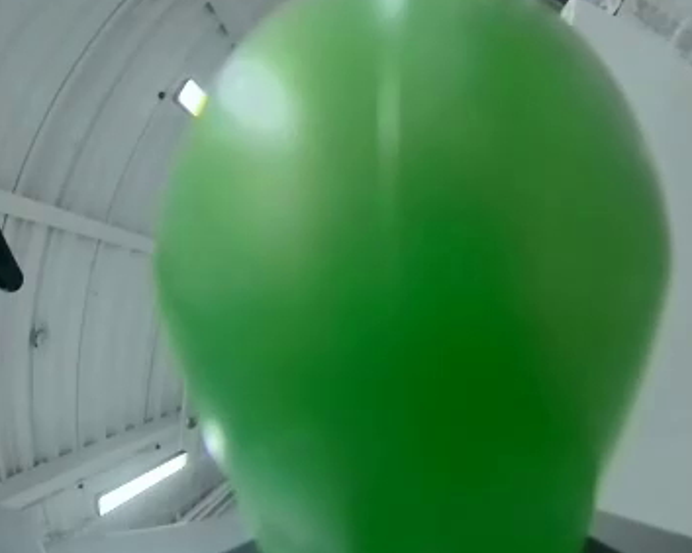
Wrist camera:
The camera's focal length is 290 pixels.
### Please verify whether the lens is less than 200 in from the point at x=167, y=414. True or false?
True.

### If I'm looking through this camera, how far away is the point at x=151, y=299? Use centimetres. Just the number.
272.0

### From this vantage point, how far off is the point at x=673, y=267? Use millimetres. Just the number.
251

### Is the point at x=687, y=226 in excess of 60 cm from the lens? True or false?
False.

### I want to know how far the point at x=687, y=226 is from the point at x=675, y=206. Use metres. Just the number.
0.034

